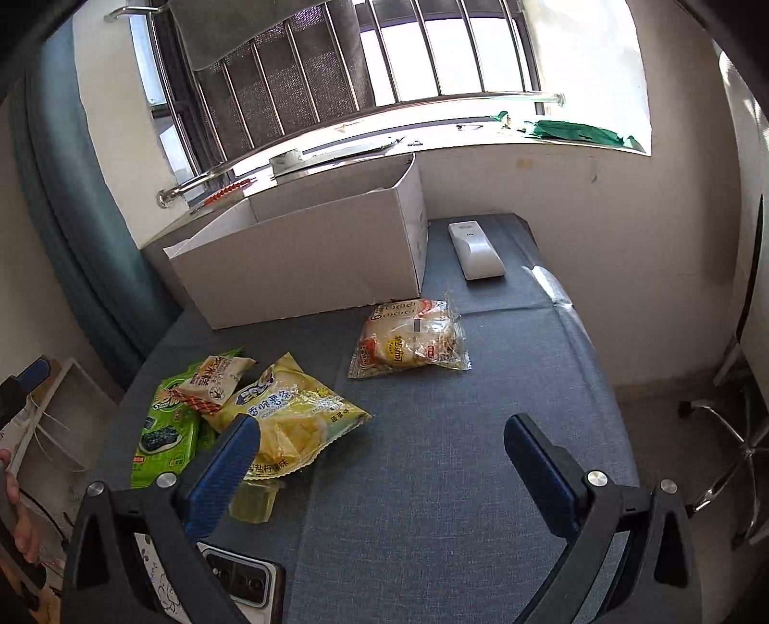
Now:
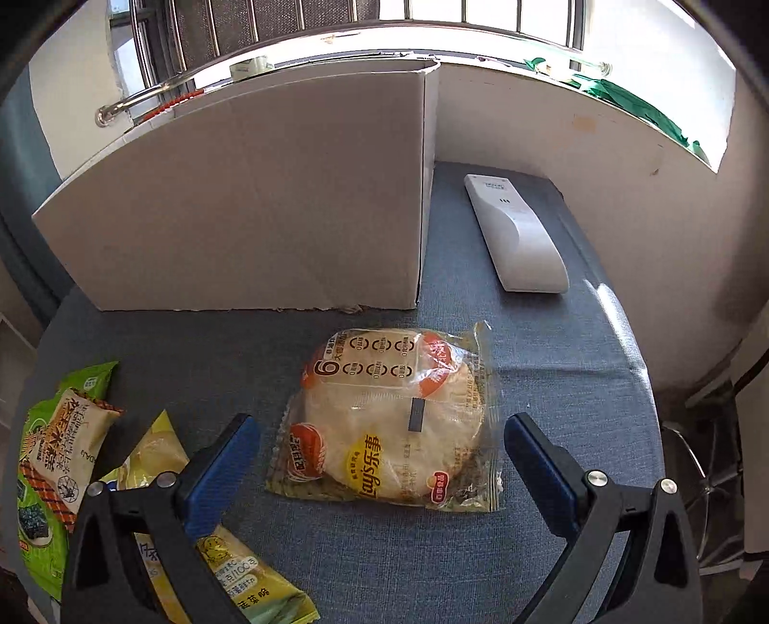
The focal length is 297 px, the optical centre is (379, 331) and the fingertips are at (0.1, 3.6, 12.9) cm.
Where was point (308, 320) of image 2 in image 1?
[364, 310]
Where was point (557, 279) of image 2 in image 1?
[497, 268]
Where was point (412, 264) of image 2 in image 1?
[410, 270]
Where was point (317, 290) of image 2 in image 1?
[367, 292]
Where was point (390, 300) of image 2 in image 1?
[405, 293]
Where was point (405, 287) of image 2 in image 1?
[411, 285]
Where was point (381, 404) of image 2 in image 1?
[401, 324]
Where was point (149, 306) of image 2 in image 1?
[262, 317]
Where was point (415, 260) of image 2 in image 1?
[411, 268]
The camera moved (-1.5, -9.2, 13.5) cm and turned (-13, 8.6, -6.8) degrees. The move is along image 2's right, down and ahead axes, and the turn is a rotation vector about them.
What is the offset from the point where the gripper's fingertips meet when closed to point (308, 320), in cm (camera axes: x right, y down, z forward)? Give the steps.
In image 1: (364, 310)
Lens distortion: small
Corrected for the turn = (364, 310) rotated by (13, -8.6, 6.8) degrees = (324, 234)
Disparity in y = 234 - 320 = -86 px
Pixels from centre = 234 - 331 = -97 px
Depth = (focal length * move down - pixels from centre * move ahead) / disparity = (297 * (-9.2) - (-97) * 13.5) / (-86) = (-2732.4 - (-1309.5)) / (-86) = -1422.9 / (-86) = 16.5 cm
Right of the camera = (x - centre x) * depth / focal length = (308 - 379) * 16.5 / 297 = -3.9 cm
Down from the camera = (y - centre y) * depth / focal length = (320 - 331) * 16.5 / 297 = -0.6 cm
Offset = (right, down, depth) - fingertips = (-3.9, -0.6, 16.5) - (0.1, 3.6, 12.9) = (-4.0, -4.2, 3.6) cm
Would closing now pinch that exact spot? no
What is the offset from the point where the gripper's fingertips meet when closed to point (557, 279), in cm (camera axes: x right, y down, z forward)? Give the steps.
In image 1: (497, 268)
Lens distortion: too large to triangulate
Depth: about 15.5 cm
Right of the camera: about 10.9 cm
Down from the camera: about -3.2 cm
Offset = (right, down, depth) - fingertips = (10.9, -3.2, 15.5) - (0.1, 3.6, 12.9) = (10.8, -6.8, 2.6) cm
Would closing now pinch that exact spot? no
